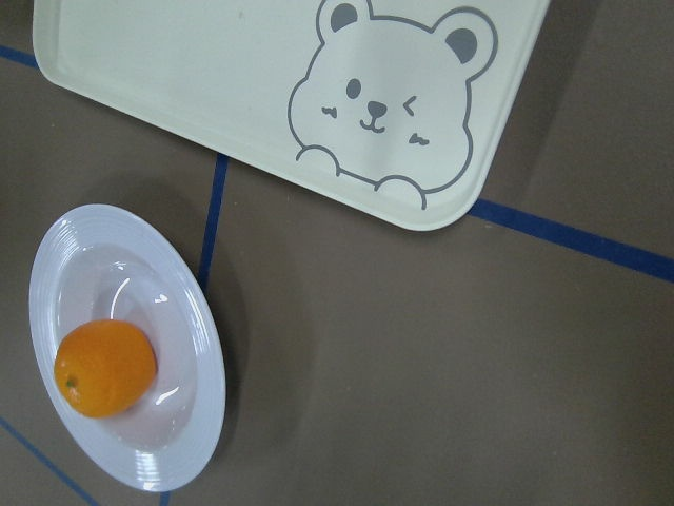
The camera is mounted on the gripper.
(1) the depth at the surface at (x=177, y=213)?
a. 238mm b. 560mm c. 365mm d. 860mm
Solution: c. 365mm
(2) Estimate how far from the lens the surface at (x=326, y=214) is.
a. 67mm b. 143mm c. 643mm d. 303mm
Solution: d. 303mm
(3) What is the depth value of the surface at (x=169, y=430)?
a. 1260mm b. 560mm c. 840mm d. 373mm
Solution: d. 373mm
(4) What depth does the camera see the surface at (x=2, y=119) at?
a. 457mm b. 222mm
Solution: a. 457mm
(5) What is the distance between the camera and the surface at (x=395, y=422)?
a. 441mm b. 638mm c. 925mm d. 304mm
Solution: d. 304mm
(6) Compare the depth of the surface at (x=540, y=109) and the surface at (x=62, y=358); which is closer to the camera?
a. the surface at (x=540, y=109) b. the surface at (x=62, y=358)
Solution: a. the surface at (x=540, y=109)
